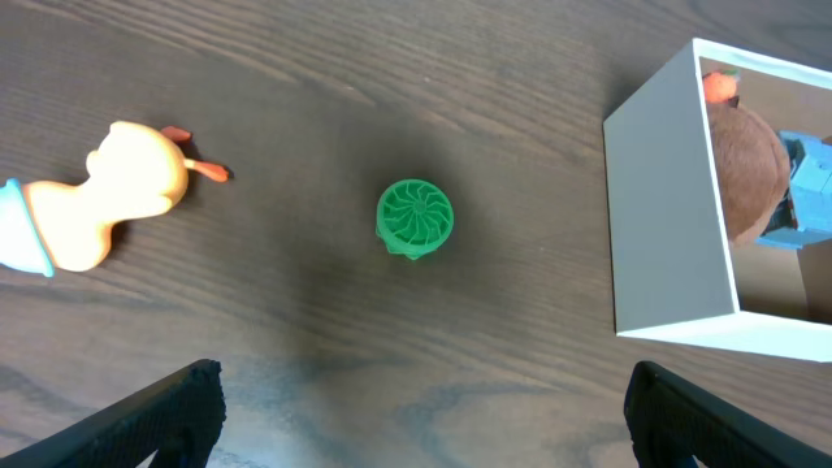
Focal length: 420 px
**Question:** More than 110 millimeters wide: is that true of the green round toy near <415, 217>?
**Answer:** No

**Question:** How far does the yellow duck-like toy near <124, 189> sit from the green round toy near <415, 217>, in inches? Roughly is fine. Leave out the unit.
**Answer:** 7

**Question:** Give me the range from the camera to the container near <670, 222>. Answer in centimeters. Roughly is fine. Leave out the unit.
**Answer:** 27

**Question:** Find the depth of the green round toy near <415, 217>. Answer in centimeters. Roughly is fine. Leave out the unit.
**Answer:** 28

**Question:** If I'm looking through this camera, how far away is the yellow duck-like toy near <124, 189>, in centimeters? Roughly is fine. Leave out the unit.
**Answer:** 24

